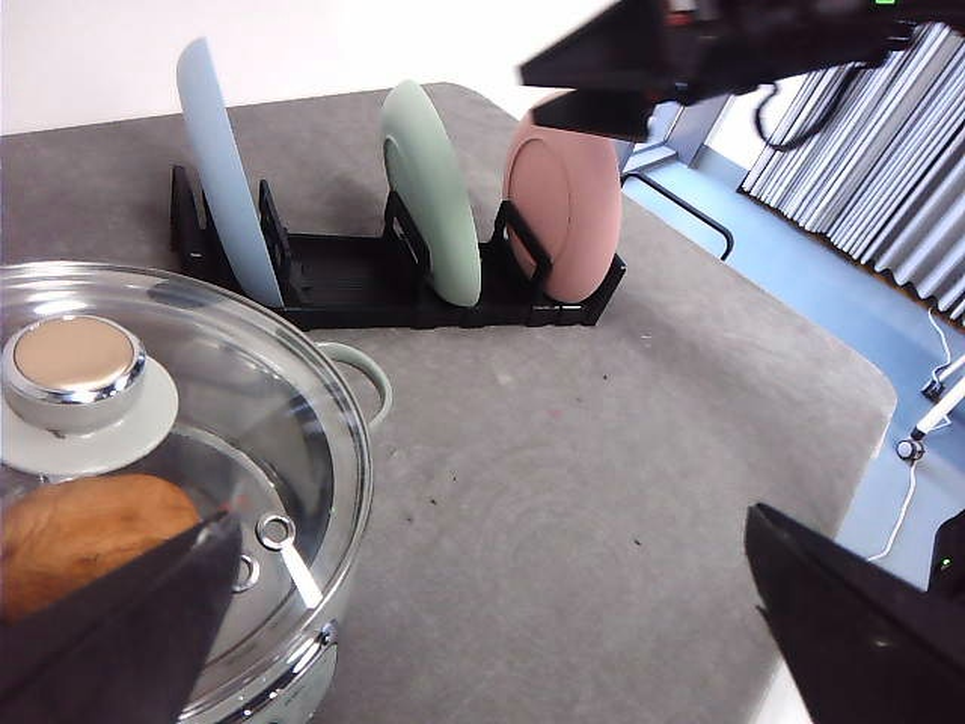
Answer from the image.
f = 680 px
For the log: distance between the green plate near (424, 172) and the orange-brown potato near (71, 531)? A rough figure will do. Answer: approx 14 inches
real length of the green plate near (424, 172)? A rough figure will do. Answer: 8 inches end to end.
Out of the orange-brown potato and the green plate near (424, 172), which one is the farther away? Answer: The green plate.
